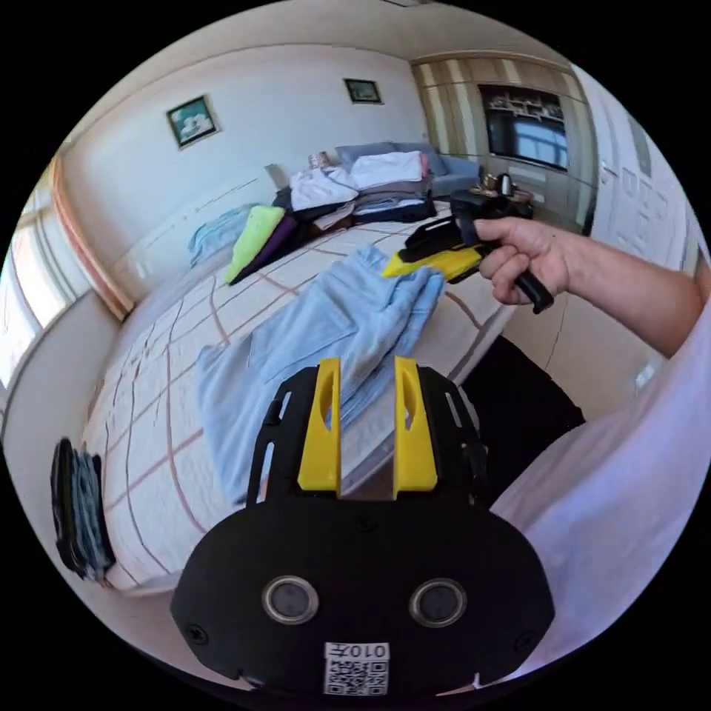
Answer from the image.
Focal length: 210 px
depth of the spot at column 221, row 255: 1.258 metres
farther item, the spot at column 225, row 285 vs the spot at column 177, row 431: the spot at column 225, row 285
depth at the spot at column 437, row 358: 0.378 metres
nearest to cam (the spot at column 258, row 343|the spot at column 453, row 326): the spot at column 258, row 343
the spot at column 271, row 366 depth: 0.309 metres
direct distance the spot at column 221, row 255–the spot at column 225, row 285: 0.868 metres
